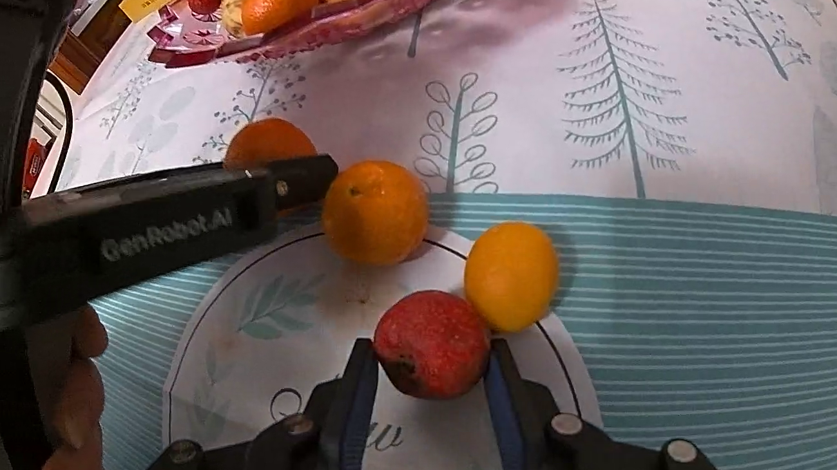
For the speckled red fruit @ <430, 339>, is its width over 1 centimetre? Yes or no?
yes
What's the minimum gripper opening that fits around the tangerine @ <376, 206>? Measure in centimetres. Round it.
approximately 4 centimetres
Check which of the speckled red fruit @ <430, 339> and the pink tray @ <187, 37> is farther from the camera.
the pink tray
Estimate the distance between the camera and the tangerine @ <376, 206>. Measure in centimetres. Round it.
approximately 13 centimetres
